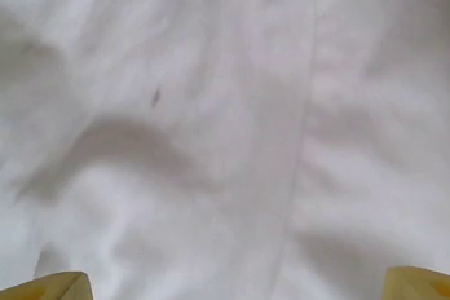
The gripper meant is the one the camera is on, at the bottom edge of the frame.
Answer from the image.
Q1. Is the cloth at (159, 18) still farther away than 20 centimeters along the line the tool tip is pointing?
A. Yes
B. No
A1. B

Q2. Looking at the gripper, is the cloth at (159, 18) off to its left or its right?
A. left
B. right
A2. A

